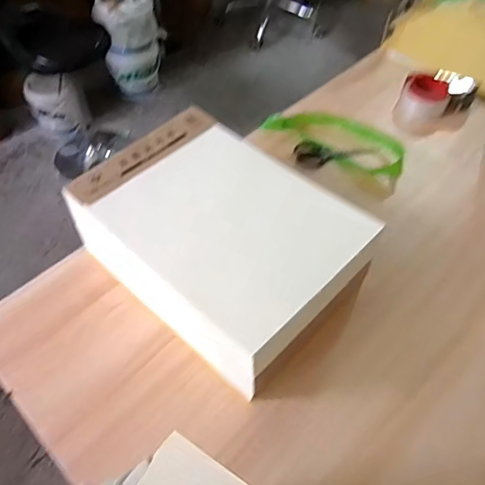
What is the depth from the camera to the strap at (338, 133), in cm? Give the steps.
Edge pixels: (269, 115), (398, 180)
Real span across the line of sight ≈ 28.2 cm
Span in the image = √((398 − 269)² + (180 − 115)²) = 144 px
Focal length ≈ 480 px
Depth = focal length × real span / span in the image = 480 × 28.2 / 144 = 94.0 cm
